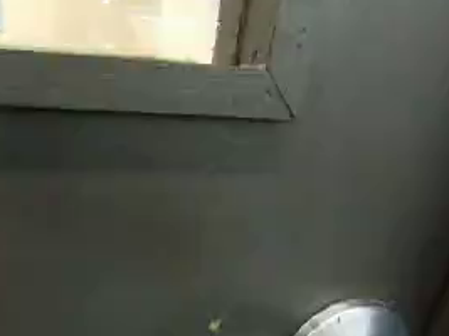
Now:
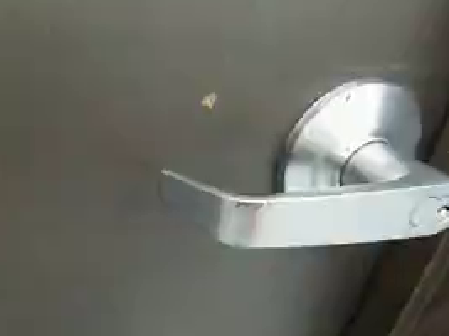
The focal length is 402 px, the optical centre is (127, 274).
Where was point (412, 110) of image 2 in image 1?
[398, 327]
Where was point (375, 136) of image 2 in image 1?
out of view
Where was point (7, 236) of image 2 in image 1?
out of view
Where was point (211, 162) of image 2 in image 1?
out of view
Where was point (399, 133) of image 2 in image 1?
out of view
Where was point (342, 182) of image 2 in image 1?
out of view
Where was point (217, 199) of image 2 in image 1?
out of view
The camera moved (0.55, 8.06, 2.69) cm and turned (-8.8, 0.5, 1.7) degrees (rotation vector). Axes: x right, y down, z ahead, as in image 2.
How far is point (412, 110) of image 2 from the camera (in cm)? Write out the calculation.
Match in image 1: (398, 327)
Lens distortion: small
Corrected for the turn = (398, 327) rotated by (8.8, -0.5, -1.7) degrees = (392, 257)
Shift in y = 257 - 110 = 147 px
Pixels from centre = 257 - 274 = -17 px
Depth = (focal length · move down - pixels from centre · move ahead) / shift = (402 · 8.06 - (-17) · 2.69) / 147 = (3240.12 - (-45.73)) / 147 = 3285.85 / 147 = 22.4 cm
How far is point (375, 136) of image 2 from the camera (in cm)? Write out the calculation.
Match in image 1: out of view, so can't triangulate
Depth by eye ≈ 22.0 cm
